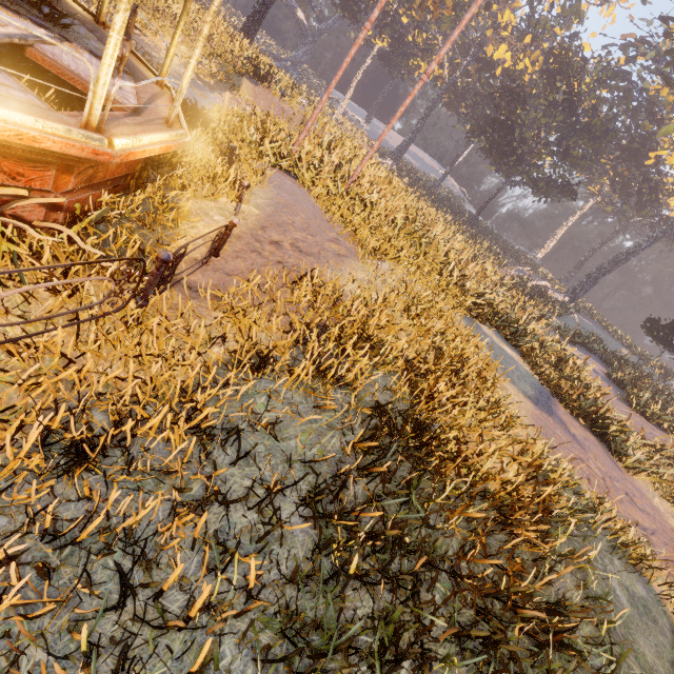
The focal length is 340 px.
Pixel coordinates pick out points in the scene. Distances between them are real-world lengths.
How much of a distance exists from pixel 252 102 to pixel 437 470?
2219 centimetres

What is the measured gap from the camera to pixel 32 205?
3855 mm

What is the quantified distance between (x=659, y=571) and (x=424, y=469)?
5143mm

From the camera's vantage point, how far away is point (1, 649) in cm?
194

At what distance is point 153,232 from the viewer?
5301 millimetres

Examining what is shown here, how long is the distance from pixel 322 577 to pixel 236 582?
69cm

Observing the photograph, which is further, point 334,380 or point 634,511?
point 634,511

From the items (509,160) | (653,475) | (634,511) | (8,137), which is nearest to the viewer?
(8,137)

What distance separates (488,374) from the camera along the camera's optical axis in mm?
5938

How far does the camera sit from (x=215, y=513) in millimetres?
2889

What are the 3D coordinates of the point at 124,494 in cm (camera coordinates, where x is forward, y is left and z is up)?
(278, 175, -130)

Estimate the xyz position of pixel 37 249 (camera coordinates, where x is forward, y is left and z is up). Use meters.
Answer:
(4.19, 3.73, 1.09)

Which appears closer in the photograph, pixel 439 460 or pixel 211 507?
pixel 211 507

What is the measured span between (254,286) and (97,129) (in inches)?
106

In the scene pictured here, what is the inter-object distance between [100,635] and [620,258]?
41509 millimetres

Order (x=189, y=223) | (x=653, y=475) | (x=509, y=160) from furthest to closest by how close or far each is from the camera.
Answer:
(x=509, y=160)
(x=653, y=475)
(x=189, y=223)

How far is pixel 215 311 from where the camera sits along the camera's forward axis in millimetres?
4828

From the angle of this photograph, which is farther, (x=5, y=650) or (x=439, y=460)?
(x=439, y=460)

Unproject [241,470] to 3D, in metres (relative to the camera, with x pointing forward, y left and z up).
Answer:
(3.23, 0.91, -1.28)

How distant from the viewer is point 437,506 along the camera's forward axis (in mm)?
3686

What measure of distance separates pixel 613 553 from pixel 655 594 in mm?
826

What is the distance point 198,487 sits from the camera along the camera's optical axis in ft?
9.84

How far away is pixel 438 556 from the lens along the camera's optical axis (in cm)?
292
